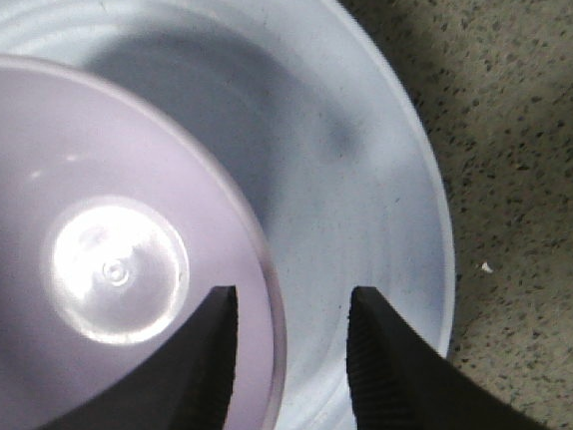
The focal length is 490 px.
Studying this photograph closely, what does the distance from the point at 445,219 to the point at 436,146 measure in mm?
36

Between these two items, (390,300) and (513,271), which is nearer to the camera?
(390,300)

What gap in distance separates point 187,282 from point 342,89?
3.31 inches

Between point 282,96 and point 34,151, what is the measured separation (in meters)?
0.081

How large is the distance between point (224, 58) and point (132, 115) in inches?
1.98

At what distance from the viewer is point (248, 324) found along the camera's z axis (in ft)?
0.444

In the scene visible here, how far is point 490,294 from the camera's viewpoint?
183 mm

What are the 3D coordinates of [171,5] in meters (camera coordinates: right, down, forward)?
(-0.036, -0.065, 0.155)

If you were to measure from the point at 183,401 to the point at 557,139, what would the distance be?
0.495ft

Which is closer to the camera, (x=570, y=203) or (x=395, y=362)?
(x=395, y=362)

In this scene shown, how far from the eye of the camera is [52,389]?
0.177 m

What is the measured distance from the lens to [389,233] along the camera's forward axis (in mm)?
167

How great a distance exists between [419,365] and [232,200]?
55 mm

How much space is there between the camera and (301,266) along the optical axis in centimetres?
17.4

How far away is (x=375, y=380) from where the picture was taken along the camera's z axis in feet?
0.359

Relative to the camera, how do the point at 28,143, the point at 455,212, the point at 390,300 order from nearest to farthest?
the point at 390,300 → the point at 28,143 → the point at 455,212

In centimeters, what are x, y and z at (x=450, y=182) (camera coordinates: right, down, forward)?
(5.8, -1.2, 17.6)

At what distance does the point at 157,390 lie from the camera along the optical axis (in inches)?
3.03

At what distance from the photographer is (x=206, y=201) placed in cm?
14.9

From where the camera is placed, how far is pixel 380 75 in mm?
148

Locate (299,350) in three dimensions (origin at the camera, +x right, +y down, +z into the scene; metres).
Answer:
(0.005, 0.050, 0.186)

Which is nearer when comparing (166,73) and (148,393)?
(148,393)

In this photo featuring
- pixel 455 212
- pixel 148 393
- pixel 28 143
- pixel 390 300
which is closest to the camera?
pixel 148 393
